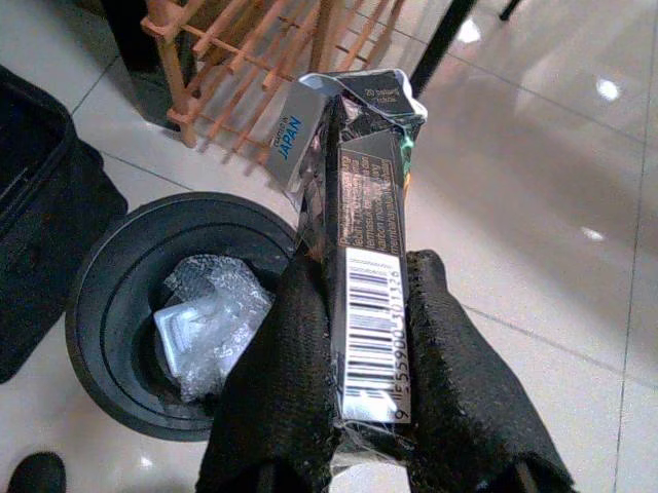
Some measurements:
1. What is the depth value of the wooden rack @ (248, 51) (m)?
0.476 m
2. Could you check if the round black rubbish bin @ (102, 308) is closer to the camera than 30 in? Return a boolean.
True
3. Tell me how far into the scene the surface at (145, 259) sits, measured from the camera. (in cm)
48.7 cm
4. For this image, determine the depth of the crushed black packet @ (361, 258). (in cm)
7.8 cm
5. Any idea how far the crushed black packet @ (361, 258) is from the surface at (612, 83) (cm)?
115.6 cm
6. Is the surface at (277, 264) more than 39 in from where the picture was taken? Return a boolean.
False
